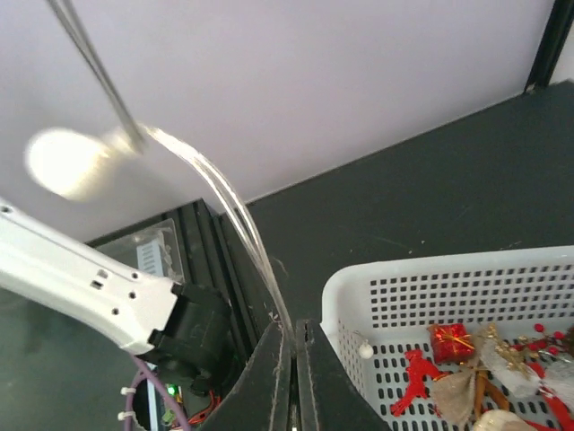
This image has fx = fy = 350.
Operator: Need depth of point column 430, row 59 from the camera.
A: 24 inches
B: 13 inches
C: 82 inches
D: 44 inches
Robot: A
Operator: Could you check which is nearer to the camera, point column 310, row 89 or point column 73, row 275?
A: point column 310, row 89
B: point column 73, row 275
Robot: B
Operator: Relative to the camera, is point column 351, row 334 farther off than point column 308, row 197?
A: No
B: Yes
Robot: A
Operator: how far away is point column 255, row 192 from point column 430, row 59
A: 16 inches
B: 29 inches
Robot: A
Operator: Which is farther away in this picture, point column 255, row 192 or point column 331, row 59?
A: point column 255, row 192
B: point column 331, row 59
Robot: A
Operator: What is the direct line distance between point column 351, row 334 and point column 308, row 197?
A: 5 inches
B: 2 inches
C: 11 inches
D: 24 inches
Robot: C
